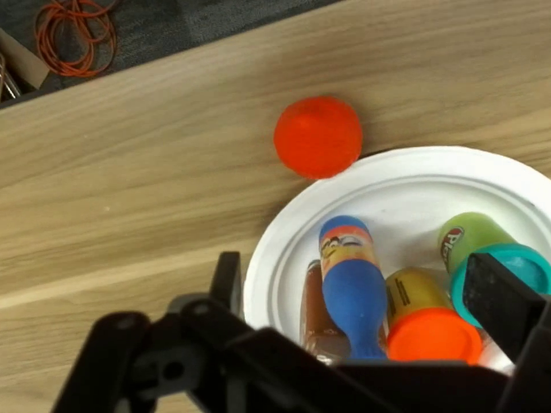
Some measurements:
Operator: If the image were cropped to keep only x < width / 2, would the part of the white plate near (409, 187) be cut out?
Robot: yes
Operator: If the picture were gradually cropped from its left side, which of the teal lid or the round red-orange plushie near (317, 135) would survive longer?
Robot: the teal lid
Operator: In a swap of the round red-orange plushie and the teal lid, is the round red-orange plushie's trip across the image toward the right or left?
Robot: right
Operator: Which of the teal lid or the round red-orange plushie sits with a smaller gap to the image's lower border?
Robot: the teal lid
